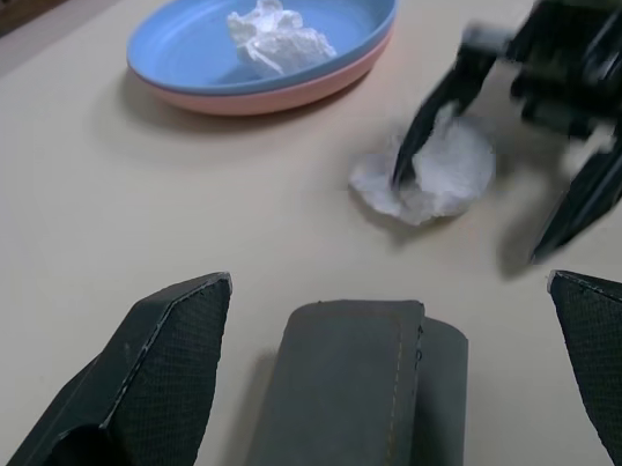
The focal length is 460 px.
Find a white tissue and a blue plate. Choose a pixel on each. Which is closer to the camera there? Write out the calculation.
White tissue: pixel (272, 38), depth ~ 27.4 cm
Blue plate: pixel (182, 49), depth ~ 35.4 cm
Comparison: 27.4 < 35.4
Closer: white tissue
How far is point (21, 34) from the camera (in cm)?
45.3
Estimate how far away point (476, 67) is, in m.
0.217
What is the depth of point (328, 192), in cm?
24.0
